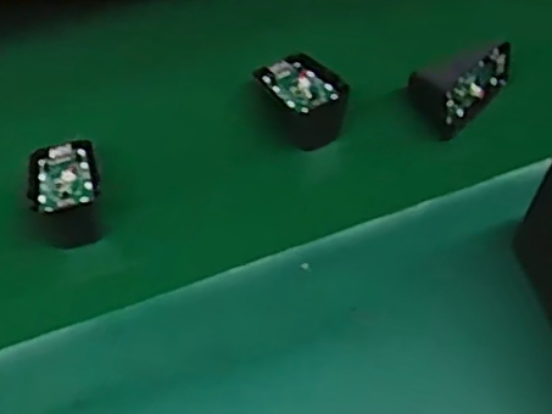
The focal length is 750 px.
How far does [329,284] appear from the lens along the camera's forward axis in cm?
42.6

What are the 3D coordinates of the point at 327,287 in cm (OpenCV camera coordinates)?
(2.9, 4.6, 42.5)

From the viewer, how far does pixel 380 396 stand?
39.0 centimetres

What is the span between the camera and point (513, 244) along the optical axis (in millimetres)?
435

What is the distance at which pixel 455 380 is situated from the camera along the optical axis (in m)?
0.392

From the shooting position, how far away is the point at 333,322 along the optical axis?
1.346 ft

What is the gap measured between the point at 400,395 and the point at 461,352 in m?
0.040

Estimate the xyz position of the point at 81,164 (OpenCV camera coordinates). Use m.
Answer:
(-0.120, -0.026, 0.459)

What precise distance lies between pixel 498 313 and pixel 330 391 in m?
0.100

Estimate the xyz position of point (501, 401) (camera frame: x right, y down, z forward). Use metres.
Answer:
(0.117, 0.101, 0.390)

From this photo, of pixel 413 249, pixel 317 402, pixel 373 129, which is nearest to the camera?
pixel 317 402

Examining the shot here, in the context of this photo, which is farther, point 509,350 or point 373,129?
point 373,129

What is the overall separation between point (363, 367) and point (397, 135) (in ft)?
0.564

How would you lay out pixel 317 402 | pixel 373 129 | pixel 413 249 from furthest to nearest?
pixel 373 129, pixel 413 249, pixel 317 402

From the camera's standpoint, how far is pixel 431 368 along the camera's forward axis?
15.59 inches

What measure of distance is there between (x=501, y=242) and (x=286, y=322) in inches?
5.29

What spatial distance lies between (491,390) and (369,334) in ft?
0.225

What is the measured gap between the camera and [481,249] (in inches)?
16.92

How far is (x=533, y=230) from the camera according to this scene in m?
0.411

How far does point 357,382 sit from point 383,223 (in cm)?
10.2

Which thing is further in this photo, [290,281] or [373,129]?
[373,129]

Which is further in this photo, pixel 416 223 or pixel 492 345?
pixel 416 223

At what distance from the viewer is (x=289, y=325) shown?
0.411 m
